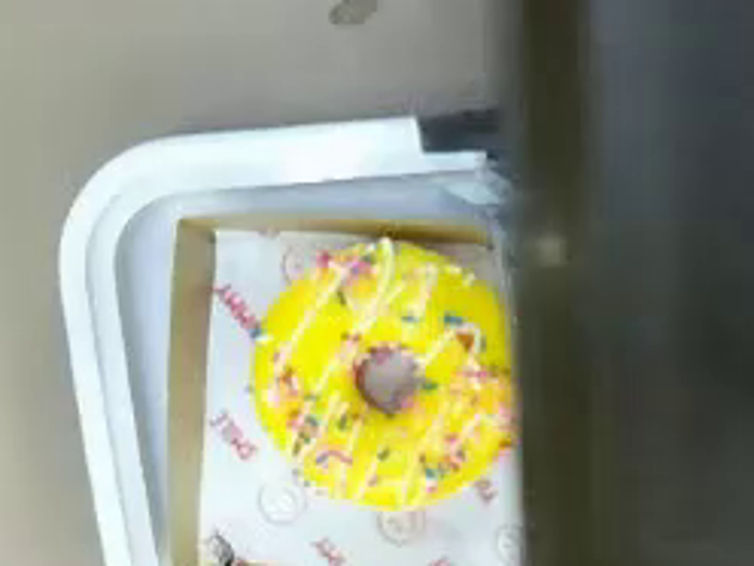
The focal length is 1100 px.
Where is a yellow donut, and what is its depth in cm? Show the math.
Position in the image: (384, 345)
Edges: (351, 247), (416, 506)
Apparent size = sqrt((416 - 351)^2 + (506 - 247)^2) = 267 px
Real size ≈ 9.1 cm
Distance from the camera = focal length * real size / apparent size = 1100 * 9.1 / 267 = 37.5 cm
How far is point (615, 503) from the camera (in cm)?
24.1
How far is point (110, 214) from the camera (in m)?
0.351
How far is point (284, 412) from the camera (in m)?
0.357
